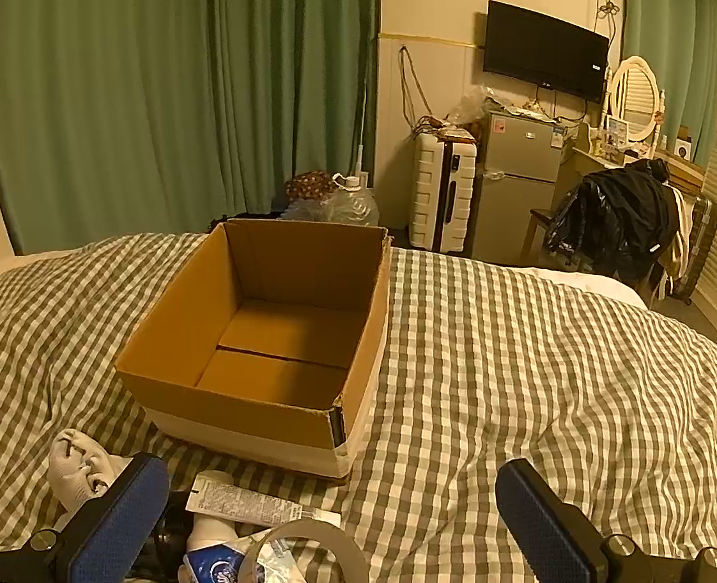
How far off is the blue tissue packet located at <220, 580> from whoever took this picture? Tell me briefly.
About 18.4 centimetres.

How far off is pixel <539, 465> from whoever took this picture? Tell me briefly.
About 29.9 centimetres.

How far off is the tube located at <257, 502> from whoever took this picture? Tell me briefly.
About 25.0 centimetres.

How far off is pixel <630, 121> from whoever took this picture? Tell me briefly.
About 176.7 centimetres.

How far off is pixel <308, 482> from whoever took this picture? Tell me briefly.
About 29.5 centimetres.

